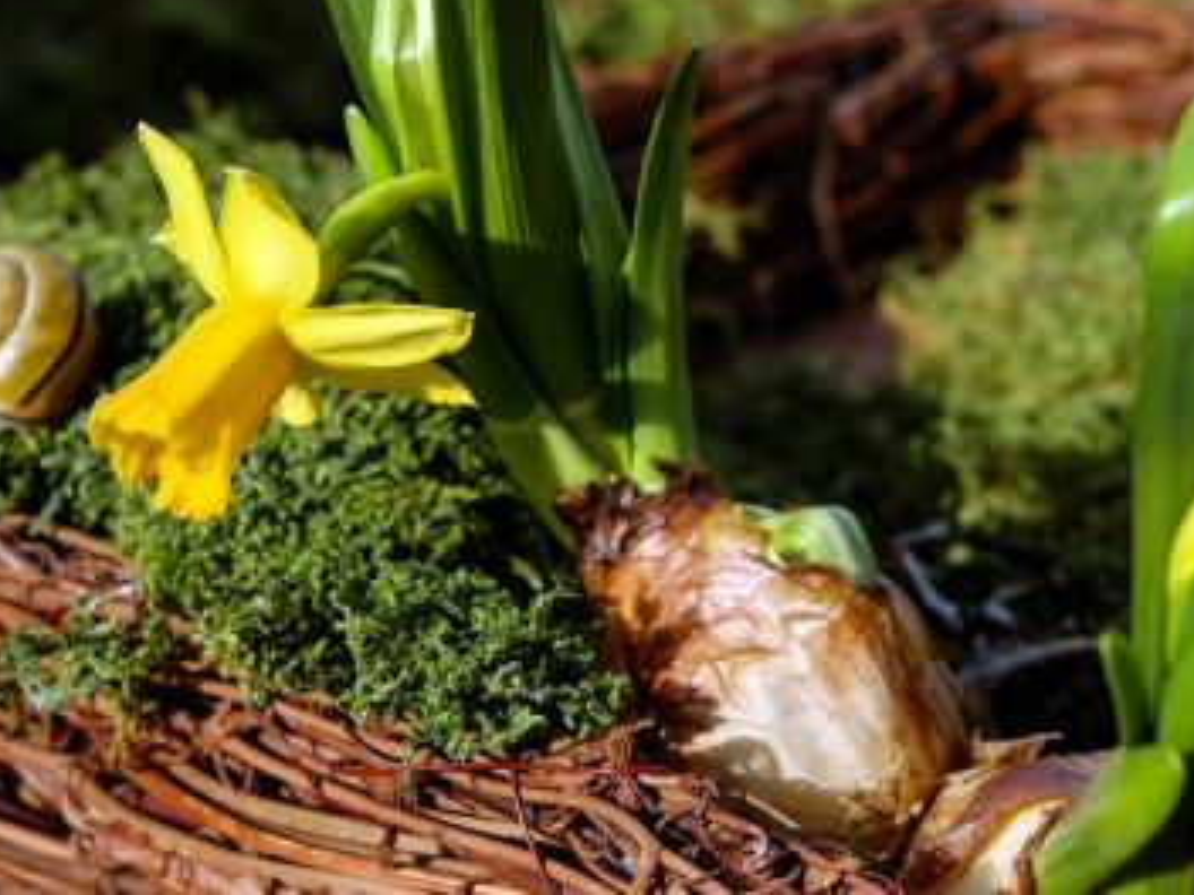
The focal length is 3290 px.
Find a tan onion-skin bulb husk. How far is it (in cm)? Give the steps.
Pixel: (771, 662)
Edges: (574, 493), (927, 794)
Size in pixels = √((927 − 574)² + (794 − 493)²) = 464 px
Physical size ≈ 5.4 cm
Distance from the camera = focal length × physical size ÷ size in pixels = 3290 × 5.4 ÷ 464 = 38.3 cm
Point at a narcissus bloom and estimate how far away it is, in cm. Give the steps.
Pixel: (256, 344)
Edges: (113, 469), (320, 276)
Size in pixels = √((320 − 113)² + (469 − 276)²) = 283 px
Physical size ≈ 3.1 cm
Distance from the camera = focal length × physical size ÷ size in pixels = 3290 × 3.1 ÷ 283 = 36.0 cm
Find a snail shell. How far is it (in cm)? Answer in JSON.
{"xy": [11, 333], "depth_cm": 42.9}
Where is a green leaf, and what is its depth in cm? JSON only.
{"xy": [510, 133], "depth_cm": 38.7}
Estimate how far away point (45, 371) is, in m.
0.43
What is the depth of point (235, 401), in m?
0.36
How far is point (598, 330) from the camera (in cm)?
40.8
